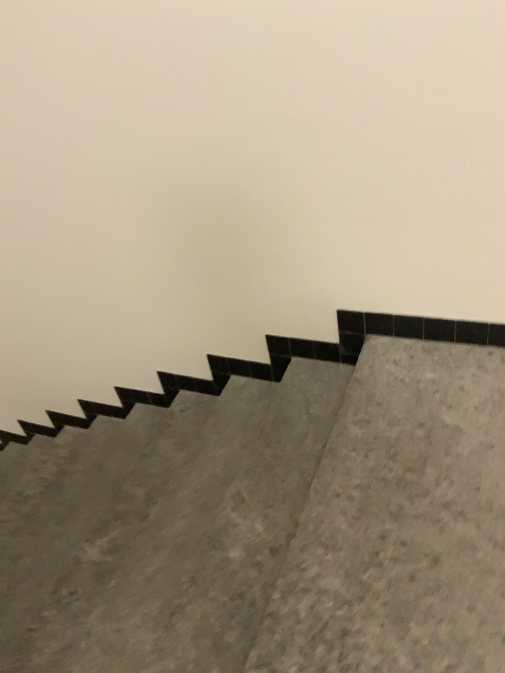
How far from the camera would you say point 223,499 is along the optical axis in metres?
1.79

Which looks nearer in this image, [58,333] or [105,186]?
[105,186]

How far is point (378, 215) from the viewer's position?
170 cm

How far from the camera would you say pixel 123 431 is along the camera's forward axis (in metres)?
2.79

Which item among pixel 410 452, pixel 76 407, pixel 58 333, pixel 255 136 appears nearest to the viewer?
pixel 410 452

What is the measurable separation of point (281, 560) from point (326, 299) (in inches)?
35.4

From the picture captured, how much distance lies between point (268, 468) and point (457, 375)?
662 millimetres

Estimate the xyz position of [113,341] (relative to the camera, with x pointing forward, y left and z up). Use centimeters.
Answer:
(261, 64, -6)

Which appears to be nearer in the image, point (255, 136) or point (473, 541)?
point (473, 541)

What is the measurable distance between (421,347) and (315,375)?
0.39 meters

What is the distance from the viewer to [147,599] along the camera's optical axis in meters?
1.65

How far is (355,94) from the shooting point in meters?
1.50

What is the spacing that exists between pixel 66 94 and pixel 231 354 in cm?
114

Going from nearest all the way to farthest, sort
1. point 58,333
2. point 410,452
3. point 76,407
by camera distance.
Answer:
point 410,452
point 58,333
point 76,407

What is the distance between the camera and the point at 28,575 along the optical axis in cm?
219

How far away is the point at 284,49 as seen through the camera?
4.89 feet

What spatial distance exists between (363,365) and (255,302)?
0.49 metres

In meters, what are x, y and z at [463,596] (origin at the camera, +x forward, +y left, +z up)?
(1.24, -0.47, -0.59)

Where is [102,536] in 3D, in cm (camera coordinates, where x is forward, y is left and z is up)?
(209, 55, -77)

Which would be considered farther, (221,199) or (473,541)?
(221,199)

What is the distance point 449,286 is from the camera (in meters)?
1.77

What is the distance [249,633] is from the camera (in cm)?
140

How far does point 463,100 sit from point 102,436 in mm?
2266
